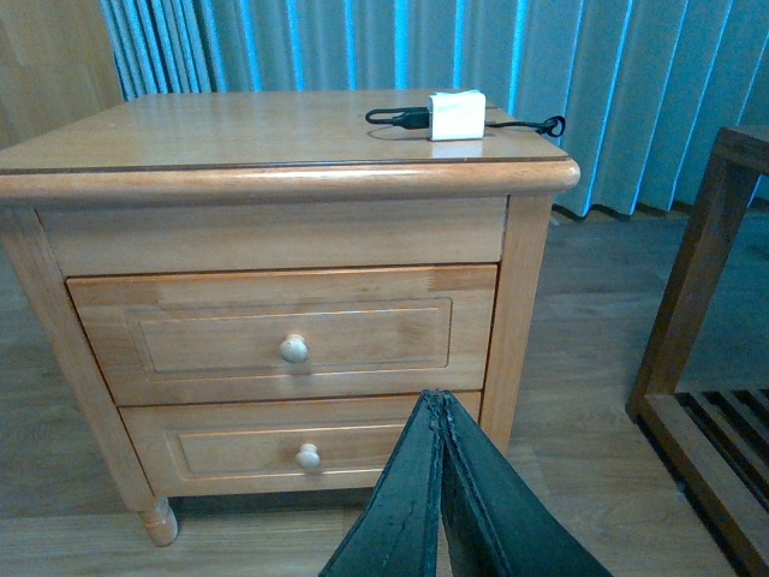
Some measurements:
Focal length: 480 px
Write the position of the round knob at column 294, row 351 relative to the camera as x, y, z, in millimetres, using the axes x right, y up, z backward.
(-82, -52, -433)
